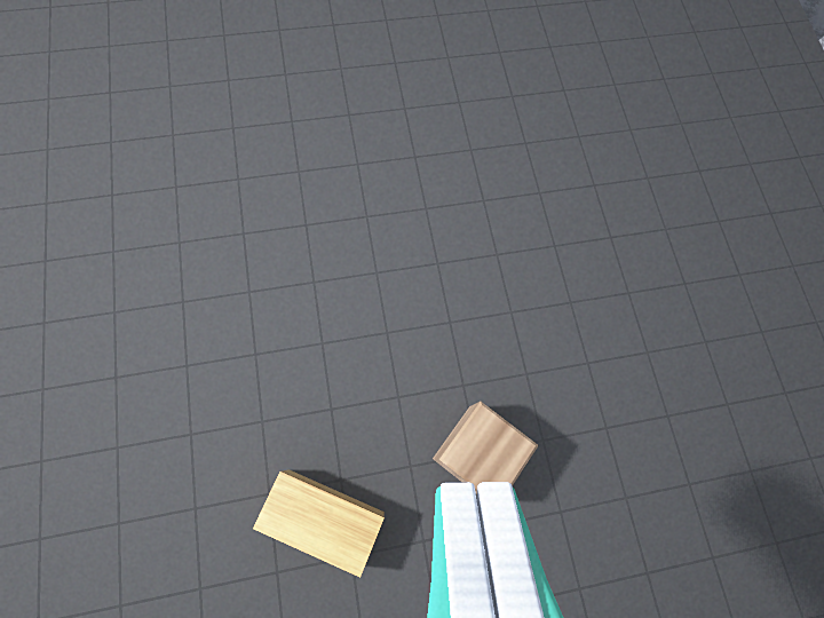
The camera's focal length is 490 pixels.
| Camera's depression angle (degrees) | 73° |
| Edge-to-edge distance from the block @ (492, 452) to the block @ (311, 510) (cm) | 3.8 cm |
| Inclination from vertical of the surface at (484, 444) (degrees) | 90° |
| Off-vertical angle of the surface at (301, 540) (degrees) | 90° |
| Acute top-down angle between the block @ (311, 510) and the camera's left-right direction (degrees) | 23° |
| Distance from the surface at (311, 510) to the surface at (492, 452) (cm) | 9.3 cm |
